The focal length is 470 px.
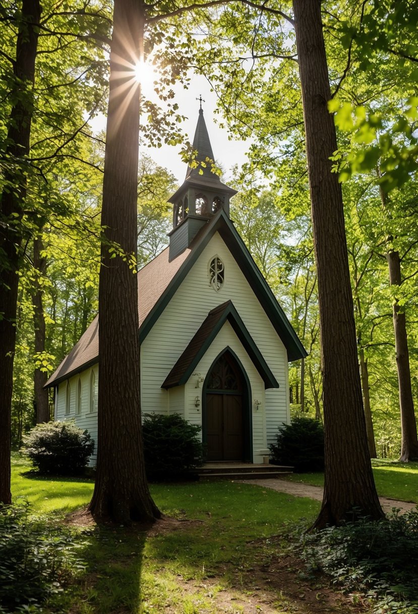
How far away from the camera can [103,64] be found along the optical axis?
32.1ft

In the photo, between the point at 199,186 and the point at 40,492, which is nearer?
the point at 40,492

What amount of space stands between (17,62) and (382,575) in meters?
9.50

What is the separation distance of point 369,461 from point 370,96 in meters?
12.7

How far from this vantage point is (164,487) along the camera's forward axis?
11.7 metres

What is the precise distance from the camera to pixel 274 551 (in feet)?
19.1

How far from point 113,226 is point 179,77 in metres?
4.00

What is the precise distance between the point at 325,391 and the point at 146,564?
10.2 feet

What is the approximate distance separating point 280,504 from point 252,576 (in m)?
4.16

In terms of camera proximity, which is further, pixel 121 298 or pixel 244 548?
pixel 121 298

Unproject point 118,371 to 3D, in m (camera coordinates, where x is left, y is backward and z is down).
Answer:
(1.44, -7.45, 1.02)

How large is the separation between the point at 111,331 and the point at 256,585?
4.28 metres

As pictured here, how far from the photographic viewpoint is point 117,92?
27.0 ft

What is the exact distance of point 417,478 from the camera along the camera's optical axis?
12.3 m

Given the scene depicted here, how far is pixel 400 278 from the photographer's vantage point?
18875 mm

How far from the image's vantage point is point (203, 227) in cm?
1828

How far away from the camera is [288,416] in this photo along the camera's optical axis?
17.6 meters

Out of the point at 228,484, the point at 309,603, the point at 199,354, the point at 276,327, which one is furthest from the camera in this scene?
the point at 276,327

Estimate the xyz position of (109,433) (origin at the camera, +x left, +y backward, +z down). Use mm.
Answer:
(1548, -7266, 1959)

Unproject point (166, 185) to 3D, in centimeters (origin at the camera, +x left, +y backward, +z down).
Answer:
(195, -2162, -562)

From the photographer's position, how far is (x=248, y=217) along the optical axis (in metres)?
31.9

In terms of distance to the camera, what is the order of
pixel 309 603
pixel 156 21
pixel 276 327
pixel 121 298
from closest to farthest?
pixel 309 603 < pixel 121 298 < pixel 156 21 < pixel 276 327

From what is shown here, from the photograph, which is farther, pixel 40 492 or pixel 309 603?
pixel 40 492
